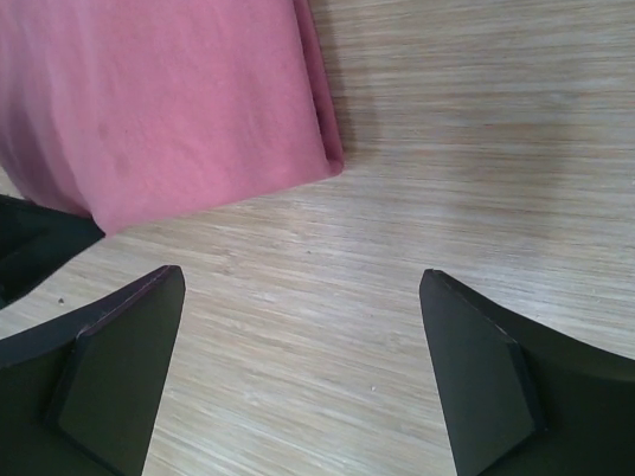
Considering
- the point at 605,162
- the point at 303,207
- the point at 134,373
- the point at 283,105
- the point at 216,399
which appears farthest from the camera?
the point at 216,399

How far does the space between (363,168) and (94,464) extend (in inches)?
6.29

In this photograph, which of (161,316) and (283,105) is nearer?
(161,316)

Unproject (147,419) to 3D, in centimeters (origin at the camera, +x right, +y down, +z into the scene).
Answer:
(-4.4, 4.7, 12.0)

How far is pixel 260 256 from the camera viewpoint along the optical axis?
0.26 m

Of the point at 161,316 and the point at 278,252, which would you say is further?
the point at 278,252

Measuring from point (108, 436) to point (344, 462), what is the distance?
0.20 metres

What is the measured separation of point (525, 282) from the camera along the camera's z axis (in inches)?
7.61

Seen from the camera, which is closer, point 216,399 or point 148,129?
point 148,129

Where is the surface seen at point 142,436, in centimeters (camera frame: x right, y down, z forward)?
(-4.4, 5.0, 11.7)

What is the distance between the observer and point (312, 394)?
268 millimetres

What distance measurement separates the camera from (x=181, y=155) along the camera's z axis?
0.24 m

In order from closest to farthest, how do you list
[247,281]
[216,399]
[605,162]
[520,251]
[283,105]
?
[605,162] → [520,251] → [283,105] → [247,281] → [216,399]

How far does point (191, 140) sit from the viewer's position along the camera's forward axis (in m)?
0.24

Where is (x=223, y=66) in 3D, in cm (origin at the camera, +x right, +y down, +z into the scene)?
(-4.5, -8.2, 21.9)

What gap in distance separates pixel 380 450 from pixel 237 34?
0.23 metres

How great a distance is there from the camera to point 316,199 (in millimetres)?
232

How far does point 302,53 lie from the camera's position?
0.668 feet

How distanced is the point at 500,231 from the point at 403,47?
0.09m

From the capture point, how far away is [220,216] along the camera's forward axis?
266 mm

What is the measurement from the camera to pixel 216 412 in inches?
12.42

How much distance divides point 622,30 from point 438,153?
7.4 centimetres

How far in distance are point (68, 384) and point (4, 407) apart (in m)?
0.02
